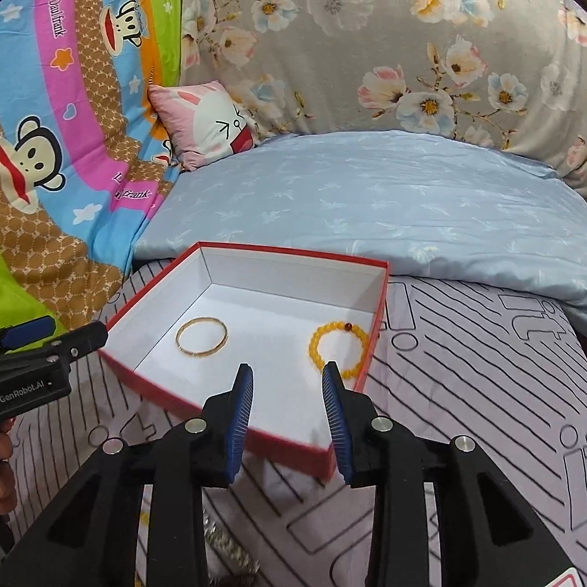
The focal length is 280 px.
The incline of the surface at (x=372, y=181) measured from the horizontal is 1°.
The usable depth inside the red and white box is 0.06 m.
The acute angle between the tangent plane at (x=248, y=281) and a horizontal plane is 87°.
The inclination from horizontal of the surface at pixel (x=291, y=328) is 2°.
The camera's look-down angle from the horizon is 39°.
